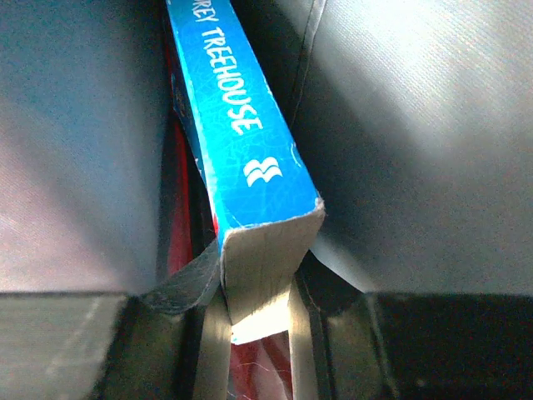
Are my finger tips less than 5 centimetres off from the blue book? no
